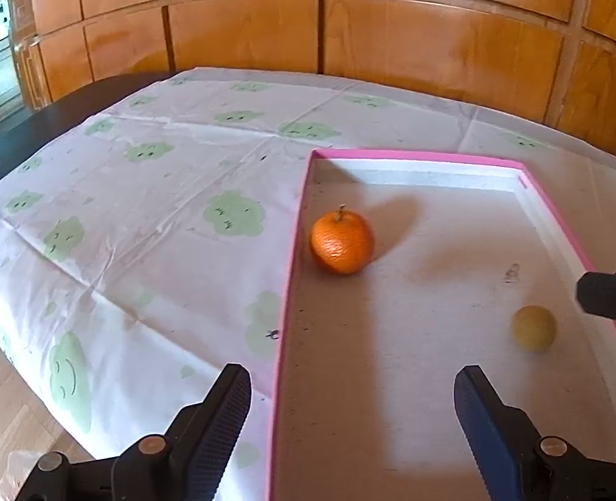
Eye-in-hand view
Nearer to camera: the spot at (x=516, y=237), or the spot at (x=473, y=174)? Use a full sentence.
When the spot at (x=516, y=237) and the spot at (x=473, y=174) are compared by distance to the camera, the closer is the spot at (x=516, y=237).
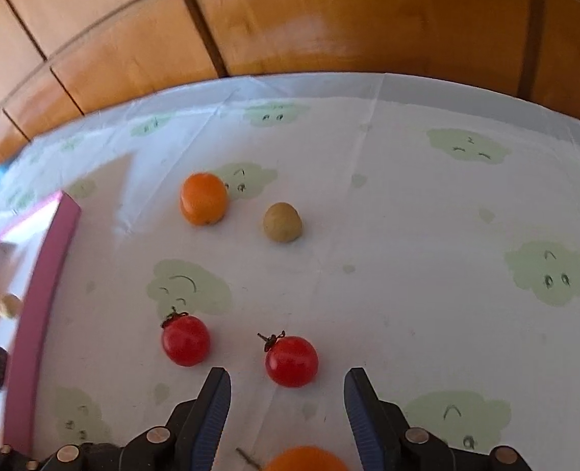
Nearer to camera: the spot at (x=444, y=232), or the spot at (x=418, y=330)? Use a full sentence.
When the spot at (x=444, y=232) and the spot at (x=418, y=330) are compared by distance to the camera, the closer is the spot at (x=418, y=330).
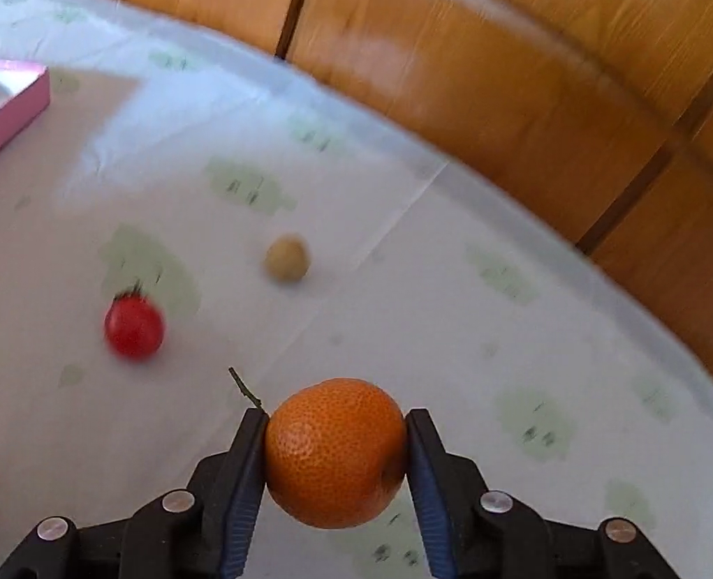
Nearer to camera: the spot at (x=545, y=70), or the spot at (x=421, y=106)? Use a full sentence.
When the spot at (x=545, y=70) and the spot at (x=421, y=106) are compared by distance to the camera, the closer is the spot at (x=545, y=70).
